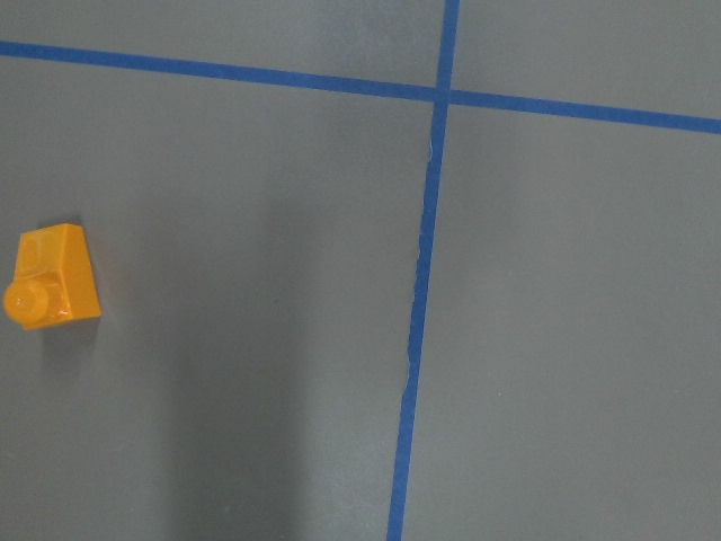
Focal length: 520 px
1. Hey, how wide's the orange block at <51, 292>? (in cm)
5.1 cm
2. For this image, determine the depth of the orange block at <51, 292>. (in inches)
12.1 in
